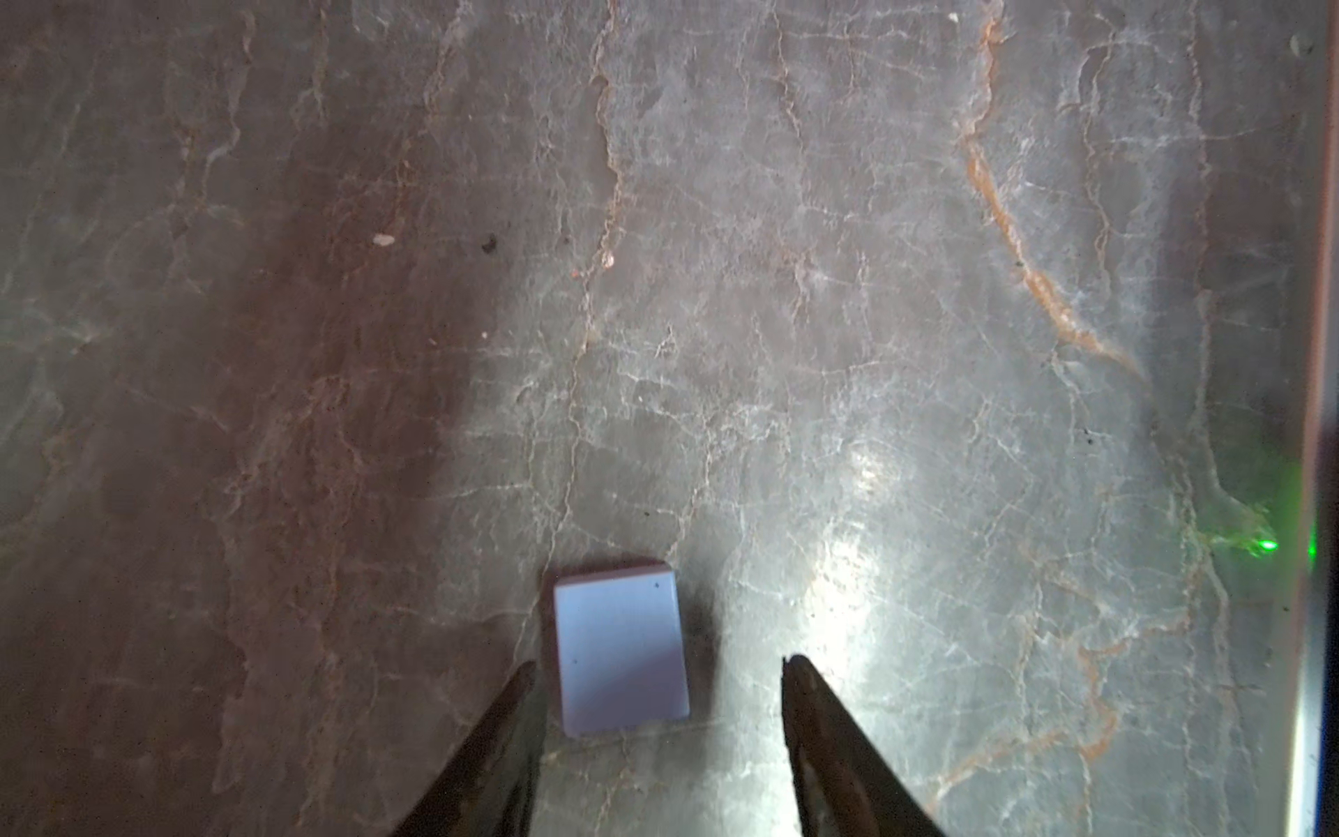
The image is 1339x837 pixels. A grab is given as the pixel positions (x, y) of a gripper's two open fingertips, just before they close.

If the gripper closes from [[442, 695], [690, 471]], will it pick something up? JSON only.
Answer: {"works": false, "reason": "slips"}

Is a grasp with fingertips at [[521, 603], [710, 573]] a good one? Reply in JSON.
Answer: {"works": true}

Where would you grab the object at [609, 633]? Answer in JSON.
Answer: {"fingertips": [[519, 651], [723, 617]]}

